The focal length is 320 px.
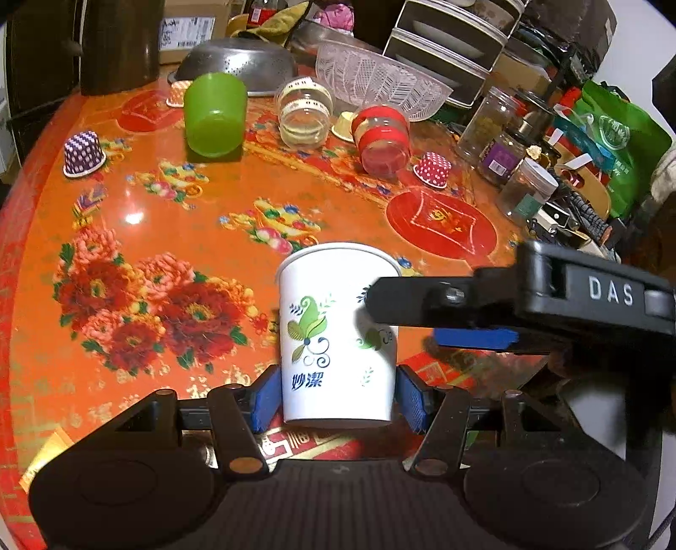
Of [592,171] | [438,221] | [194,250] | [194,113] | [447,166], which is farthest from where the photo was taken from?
[592,171]

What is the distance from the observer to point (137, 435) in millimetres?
64

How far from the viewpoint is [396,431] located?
0.599 ft

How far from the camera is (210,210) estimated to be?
0.24m

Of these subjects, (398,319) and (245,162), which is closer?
(398,319)

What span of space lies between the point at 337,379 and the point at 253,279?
0.380 ft

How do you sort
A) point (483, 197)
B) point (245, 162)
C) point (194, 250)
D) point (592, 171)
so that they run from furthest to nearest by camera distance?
point (592, 171)
point (483, 197)
point (245, 162)
point (194, 250)

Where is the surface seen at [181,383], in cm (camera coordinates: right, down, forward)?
(-8.9, 4.8, 15.9)

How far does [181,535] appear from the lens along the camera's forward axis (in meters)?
0.04

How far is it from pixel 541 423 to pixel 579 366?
0.199 feet

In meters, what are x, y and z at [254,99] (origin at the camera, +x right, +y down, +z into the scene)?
(-0.126, -0.305, 0.400)

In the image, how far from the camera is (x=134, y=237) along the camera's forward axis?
202mm

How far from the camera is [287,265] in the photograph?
153 millimetres

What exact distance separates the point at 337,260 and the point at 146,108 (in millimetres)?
405

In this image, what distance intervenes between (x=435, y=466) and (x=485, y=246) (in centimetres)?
33.2

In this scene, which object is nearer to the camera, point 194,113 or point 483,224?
point 194,113

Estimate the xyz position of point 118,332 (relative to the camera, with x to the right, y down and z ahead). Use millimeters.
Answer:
(-136, 21, 160)

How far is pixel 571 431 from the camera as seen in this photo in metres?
0.06

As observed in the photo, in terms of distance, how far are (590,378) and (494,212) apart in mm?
361

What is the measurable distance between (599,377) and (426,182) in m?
0.33

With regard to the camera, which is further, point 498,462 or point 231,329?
point 231,329

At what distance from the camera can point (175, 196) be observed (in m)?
0.24

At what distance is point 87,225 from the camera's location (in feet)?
0.63
